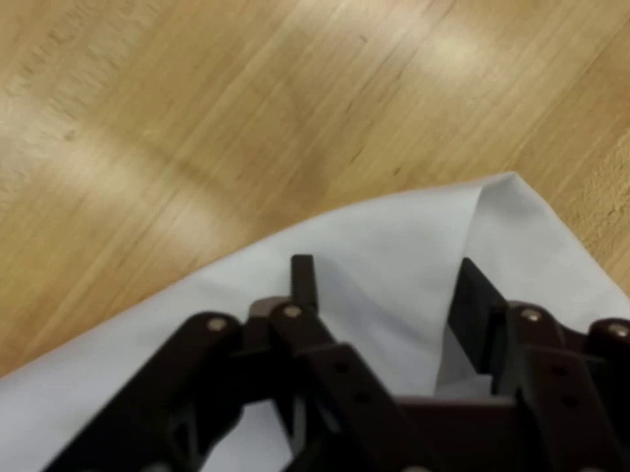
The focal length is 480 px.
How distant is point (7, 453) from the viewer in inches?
6.38

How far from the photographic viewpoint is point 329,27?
173mm

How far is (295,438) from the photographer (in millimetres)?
106

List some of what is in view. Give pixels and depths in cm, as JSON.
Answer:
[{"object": "white cloth", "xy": [390, 223], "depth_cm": 16.5}]

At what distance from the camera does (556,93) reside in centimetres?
18.0

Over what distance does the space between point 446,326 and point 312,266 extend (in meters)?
0.054

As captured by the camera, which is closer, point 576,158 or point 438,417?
point 438,417

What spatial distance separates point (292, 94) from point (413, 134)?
47mm

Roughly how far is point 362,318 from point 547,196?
8.4 centimetres

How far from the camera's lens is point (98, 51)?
17.0 centimetres

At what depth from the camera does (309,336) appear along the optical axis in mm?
112

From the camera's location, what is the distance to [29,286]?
17.6cm

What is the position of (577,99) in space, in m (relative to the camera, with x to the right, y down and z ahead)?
(0.096, -0.050, 0.180)

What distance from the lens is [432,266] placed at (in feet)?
0.541

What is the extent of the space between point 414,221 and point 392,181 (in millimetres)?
22

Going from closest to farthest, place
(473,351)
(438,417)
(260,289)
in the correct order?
(438,417) < (473,351) < (260,289)

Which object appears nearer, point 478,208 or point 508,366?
point 508,366

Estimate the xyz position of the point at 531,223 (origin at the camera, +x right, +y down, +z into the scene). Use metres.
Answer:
(0.077, -0.004, 0.175)
